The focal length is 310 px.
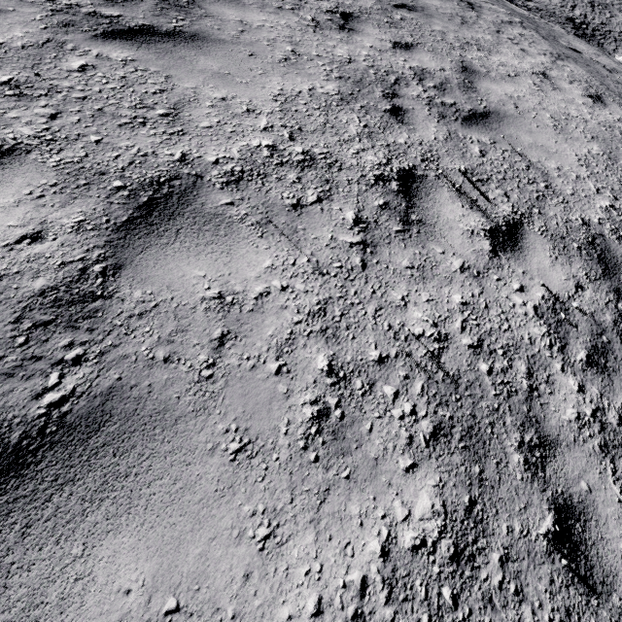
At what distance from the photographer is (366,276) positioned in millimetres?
2234

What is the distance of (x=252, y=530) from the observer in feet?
4.37

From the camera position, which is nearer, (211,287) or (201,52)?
(211,287)

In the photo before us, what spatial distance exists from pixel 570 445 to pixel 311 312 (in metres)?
1.81

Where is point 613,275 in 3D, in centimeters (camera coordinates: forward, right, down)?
(302, 294, -34)

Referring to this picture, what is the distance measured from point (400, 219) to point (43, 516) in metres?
2.81

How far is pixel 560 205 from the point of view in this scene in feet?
11.5

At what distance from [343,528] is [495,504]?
85 centimetres

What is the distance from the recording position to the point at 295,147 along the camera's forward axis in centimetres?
284

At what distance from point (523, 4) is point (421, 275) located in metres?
65.7

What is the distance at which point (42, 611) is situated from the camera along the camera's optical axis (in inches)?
42.4

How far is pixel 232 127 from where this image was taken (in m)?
2.76

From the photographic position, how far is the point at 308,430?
1.60 meters

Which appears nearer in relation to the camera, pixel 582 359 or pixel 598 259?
pixel 582 359

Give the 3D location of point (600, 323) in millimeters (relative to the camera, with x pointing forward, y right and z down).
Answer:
(2602, 2419, 102)

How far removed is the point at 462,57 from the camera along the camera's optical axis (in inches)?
215

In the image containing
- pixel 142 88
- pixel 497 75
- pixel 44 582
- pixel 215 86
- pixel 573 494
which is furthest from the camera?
pixel 497 75

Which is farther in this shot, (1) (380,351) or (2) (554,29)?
(2) (554,29)

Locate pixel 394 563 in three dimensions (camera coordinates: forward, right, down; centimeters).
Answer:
(139, 37, 113)

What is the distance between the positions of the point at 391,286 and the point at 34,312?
2.09 meters

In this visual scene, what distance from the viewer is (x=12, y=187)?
75.1 inches

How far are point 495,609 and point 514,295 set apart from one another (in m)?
2.02

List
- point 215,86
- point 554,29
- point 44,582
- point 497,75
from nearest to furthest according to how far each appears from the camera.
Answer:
1. point 44,582
2. point 215,86
3. point 497,75
4. point 554,29
